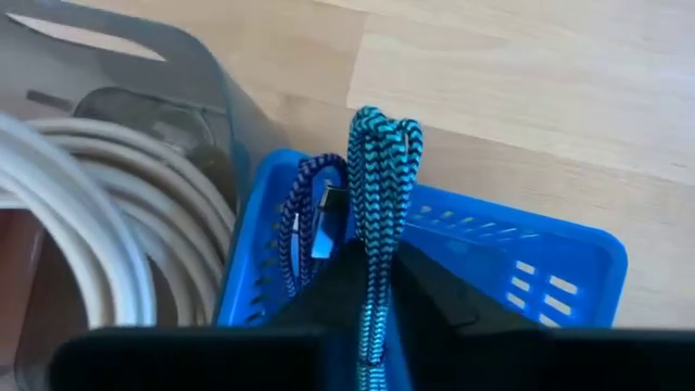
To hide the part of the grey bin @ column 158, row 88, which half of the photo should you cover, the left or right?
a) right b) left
b
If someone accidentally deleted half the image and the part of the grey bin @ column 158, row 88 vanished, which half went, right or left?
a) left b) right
a
